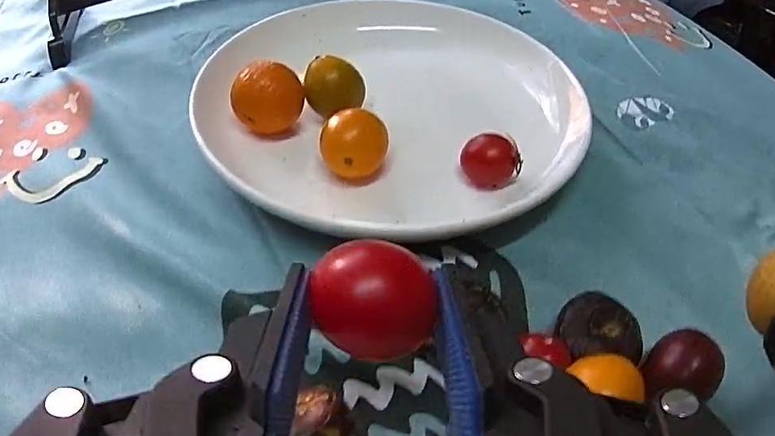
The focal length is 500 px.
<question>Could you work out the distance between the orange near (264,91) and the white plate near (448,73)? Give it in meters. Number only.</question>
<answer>0.150</answer>
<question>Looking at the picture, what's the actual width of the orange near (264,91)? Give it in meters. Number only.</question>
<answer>0.046</answer>
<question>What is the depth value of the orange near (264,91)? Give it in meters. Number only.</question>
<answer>0.286</answer>
